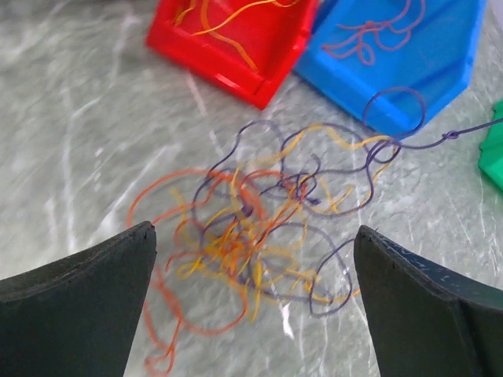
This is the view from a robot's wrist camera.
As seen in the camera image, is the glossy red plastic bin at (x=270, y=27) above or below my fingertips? above
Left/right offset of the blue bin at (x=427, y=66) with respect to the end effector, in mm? 188 mm to the right
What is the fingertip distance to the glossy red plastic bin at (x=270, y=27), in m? 0.306 m
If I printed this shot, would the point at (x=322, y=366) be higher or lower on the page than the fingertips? lower
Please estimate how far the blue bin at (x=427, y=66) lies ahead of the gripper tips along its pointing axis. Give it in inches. 11.1 in
